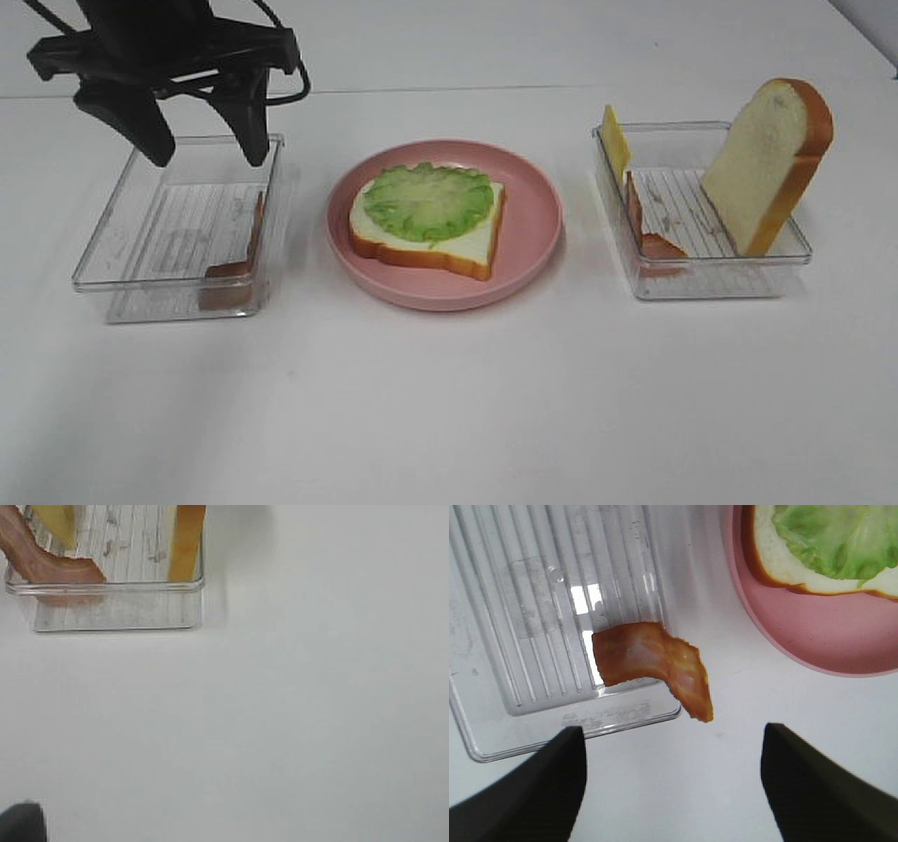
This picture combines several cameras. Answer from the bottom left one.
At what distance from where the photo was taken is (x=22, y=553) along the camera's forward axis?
0.447m

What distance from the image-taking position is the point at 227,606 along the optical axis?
1.609ft

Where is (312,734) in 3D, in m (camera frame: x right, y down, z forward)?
(0.057, 0.039, 0.417)

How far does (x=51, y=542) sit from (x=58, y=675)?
125 mm

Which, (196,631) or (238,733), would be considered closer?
(238,733)

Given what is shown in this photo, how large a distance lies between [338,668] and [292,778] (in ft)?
0.316

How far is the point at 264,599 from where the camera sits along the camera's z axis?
496mm

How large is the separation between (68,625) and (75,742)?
0.319 feet

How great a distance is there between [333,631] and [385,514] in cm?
15.0

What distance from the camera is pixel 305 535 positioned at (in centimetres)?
54.3

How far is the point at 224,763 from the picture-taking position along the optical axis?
403mm

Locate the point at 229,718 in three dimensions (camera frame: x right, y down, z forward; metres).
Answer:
(0.003, 0.030, 0.424)

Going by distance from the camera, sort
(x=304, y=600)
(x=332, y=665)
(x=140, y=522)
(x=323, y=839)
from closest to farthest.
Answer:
(x=323, y=839) < (x=332, y=665) < (x=304, y=600) < (x=140, y=522)

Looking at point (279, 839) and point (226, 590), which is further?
point (226, 590)

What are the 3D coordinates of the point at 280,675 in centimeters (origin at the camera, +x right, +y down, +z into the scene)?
(3.9, 0.2, 44.8)

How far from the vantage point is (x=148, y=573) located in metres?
0.513

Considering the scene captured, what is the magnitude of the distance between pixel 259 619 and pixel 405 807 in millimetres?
174

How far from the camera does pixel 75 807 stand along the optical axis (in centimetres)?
38.5

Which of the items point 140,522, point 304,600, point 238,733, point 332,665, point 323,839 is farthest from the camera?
point 140,522

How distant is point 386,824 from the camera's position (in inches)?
14.83

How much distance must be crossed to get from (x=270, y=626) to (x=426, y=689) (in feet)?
0.391

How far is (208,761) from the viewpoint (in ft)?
1.324
